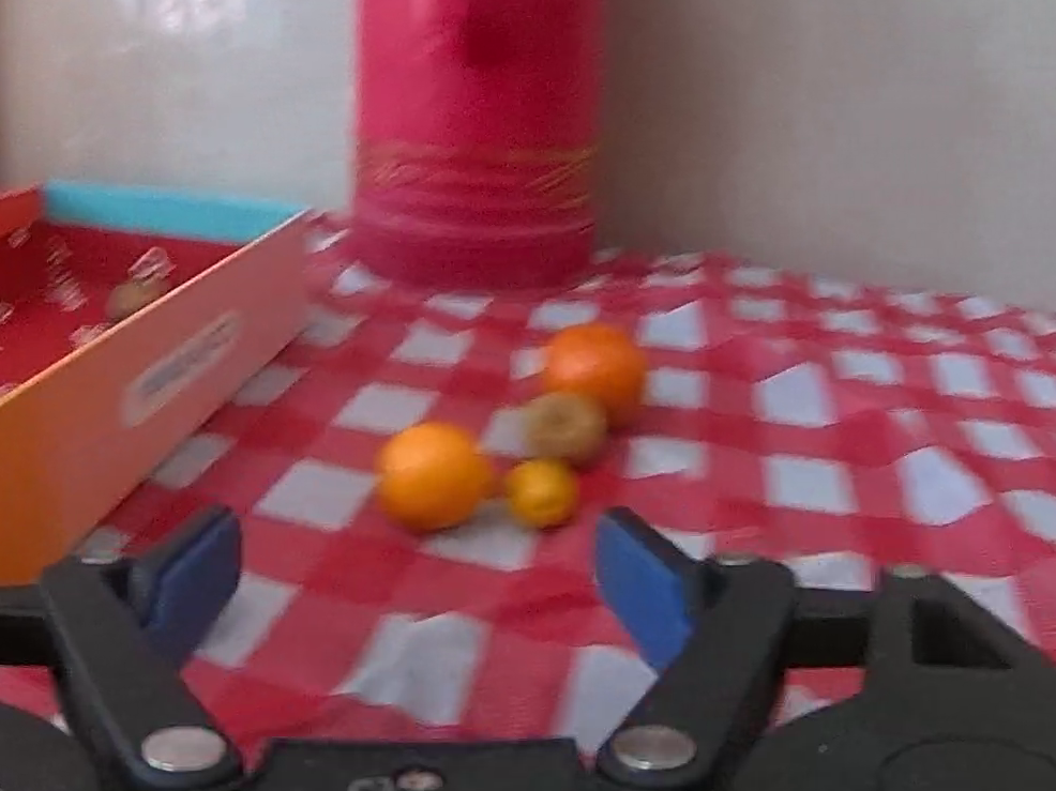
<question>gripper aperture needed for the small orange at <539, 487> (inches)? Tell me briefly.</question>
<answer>Somewhere near 0.8 inches.</answer>
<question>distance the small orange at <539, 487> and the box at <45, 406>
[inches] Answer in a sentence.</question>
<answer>It's about 5.4 inches.</answer>
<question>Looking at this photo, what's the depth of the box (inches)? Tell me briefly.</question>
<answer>Approximately 7.4 inches.</answer>
